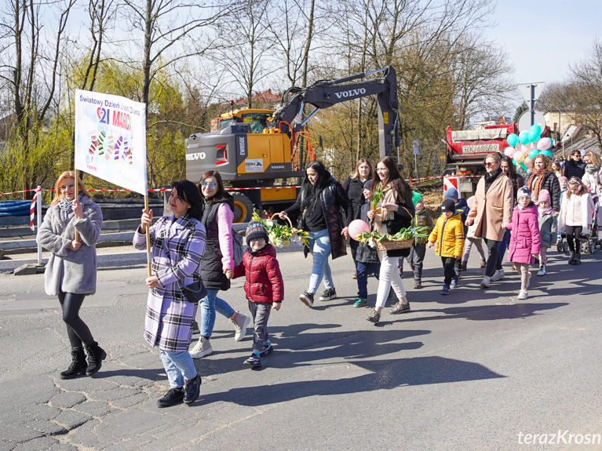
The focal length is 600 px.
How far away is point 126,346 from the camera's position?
614 centimetres

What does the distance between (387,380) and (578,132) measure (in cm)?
5182

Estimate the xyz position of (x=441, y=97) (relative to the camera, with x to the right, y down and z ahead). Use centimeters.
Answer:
(697, -634, 2955)

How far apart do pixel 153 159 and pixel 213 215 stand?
18544 millimetres

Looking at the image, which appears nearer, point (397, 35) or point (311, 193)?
point (311, 193)

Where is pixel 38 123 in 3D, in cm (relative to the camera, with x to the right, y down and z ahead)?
(-835, -325, 1891)

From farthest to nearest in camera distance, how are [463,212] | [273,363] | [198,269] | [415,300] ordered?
[463,212] → [415,300] → [273,363] → [198,269]

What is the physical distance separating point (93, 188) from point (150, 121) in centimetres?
450

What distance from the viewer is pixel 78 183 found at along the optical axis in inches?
205

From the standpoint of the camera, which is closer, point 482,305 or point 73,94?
point 482,305

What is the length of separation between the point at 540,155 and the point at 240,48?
60.2 feet

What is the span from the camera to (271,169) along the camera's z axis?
15.8 m

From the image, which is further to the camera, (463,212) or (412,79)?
(412,79)

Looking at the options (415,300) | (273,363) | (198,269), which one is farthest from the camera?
(415,300)

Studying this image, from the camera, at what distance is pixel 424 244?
8.95 meters

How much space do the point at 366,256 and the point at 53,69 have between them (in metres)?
16.3

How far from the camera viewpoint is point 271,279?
17.8 feet

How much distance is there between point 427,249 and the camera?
12.6m

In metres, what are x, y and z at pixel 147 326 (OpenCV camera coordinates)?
(-1.15, 0.76, 4.47)

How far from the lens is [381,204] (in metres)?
6.92

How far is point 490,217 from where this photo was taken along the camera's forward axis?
867 cm

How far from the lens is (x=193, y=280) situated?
4.47 m

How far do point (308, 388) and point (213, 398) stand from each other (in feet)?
2.56
